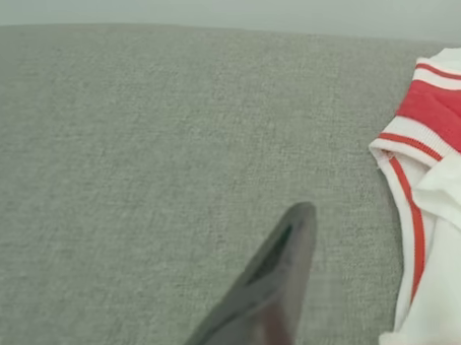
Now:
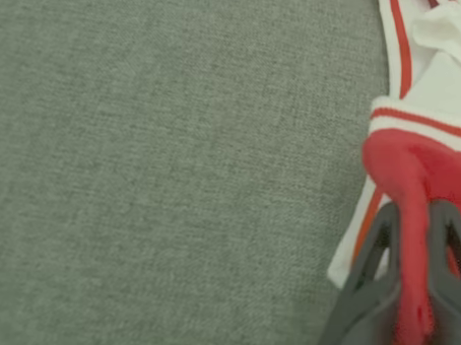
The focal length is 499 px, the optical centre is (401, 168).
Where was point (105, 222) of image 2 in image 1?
out of view
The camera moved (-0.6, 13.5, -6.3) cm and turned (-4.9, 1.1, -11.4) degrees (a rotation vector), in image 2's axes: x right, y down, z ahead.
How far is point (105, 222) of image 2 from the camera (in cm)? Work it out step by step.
Match in image 1: out of view, so can't triangulate
Depth ≈ 12.1 cm
